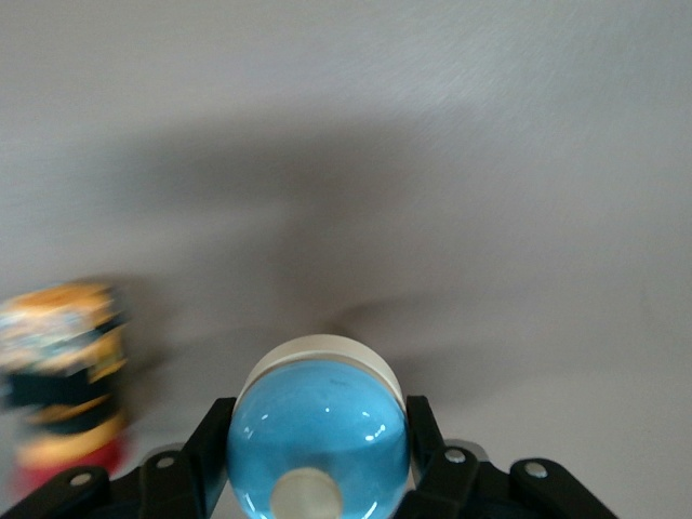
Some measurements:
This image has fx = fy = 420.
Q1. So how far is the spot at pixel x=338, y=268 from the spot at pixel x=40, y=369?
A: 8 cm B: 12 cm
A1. B

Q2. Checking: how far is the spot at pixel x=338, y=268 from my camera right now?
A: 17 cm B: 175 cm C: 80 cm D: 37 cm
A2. A

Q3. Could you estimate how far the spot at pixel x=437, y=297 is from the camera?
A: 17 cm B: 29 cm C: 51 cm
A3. A

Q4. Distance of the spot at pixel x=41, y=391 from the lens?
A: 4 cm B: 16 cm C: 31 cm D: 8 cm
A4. B

